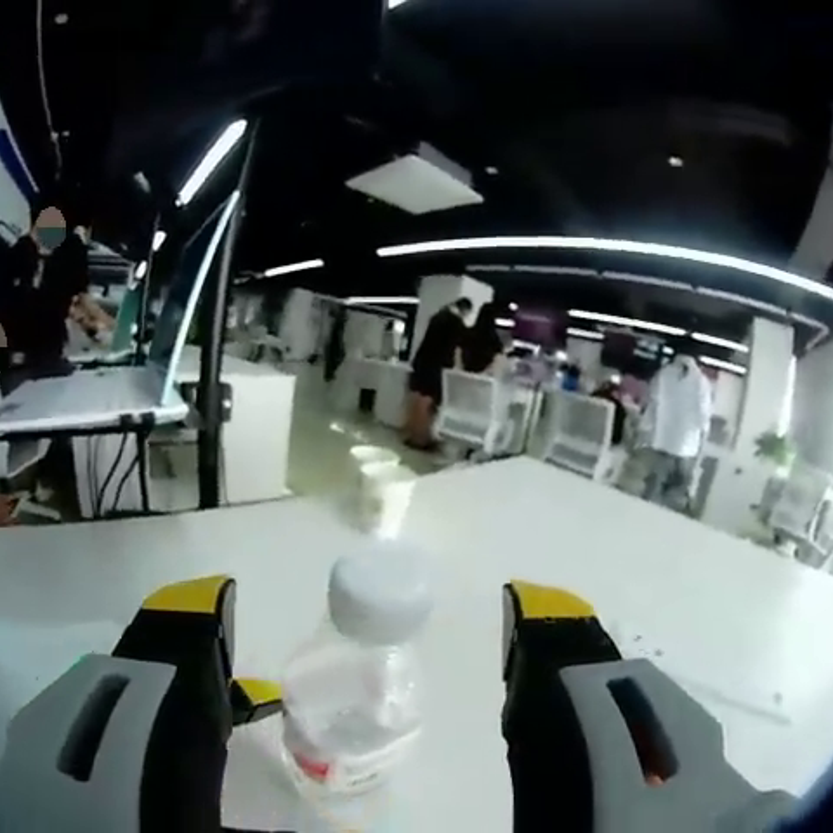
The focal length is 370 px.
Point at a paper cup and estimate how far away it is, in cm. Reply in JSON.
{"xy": [387, 485], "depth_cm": 44.6}
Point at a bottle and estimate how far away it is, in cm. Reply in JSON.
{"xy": [353, 681], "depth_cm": 9.8}
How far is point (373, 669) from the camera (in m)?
0.097
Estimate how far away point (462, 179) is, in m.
2.521
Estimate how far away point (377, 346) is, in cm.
478.7
